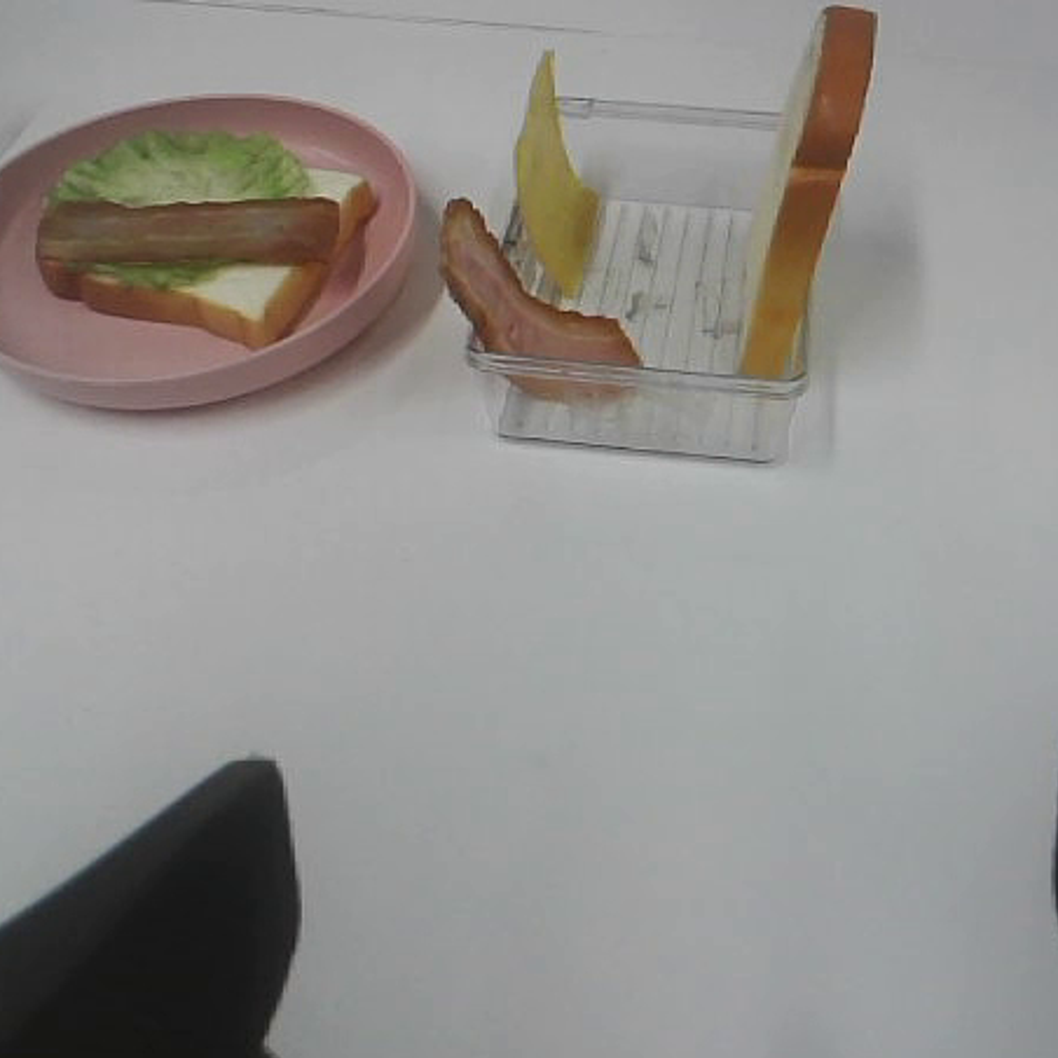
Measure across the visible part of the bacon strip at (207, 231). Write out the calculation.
Actual size ≈ 12.6 cm
Edge pixels: (38, 231), (335, 231)
Apparent size = 335 - 38 = 297 px
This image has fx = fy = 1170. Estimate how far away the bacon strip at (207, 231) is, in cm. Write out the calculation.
Distance = focal length · actual size / apparent size = 1170 · 12.6 / 297 = 49.6 cm
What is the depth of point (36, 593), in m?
0.430
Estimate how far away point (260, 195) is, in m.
0.543
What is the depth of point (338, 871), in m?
0.364
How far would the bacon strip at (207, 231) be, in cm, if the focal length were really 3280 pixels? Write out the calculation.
Distance = focal length · actual size / apparent size = 3280 · 12.6 / 297 = 139.2 cm
